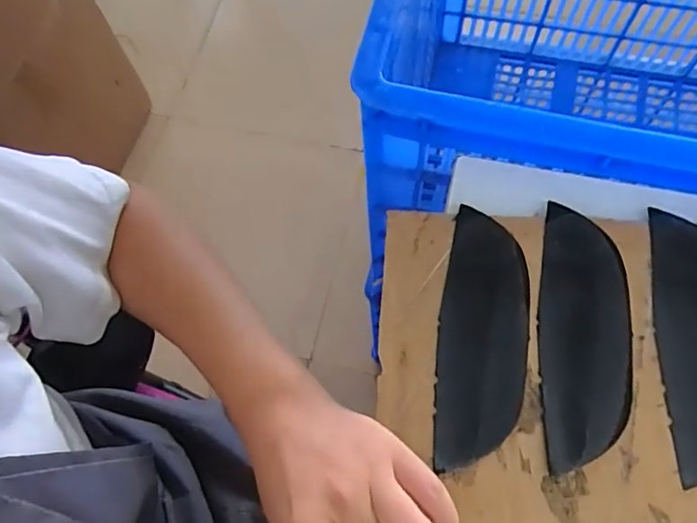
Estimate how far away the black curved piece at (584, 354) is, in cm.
28.6
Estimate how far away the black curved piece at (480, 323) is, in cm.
29.2
